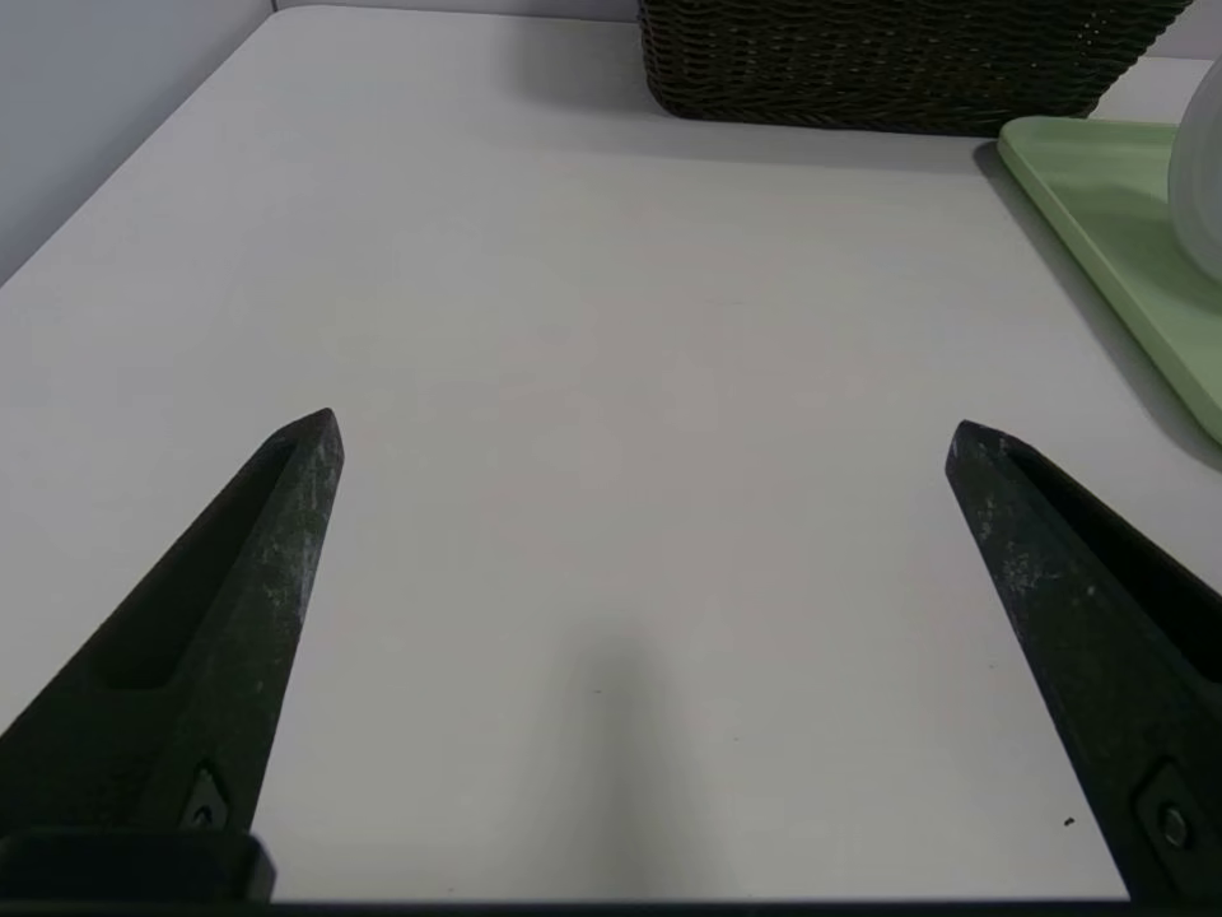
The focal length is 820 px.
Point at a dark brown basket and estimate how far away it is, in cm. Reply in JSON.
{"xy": [882, 65], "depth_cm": 40.9}
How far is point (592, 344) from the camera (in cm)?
29.4
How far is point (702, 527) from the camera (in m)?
0.234
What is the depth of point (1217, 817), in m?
0.071
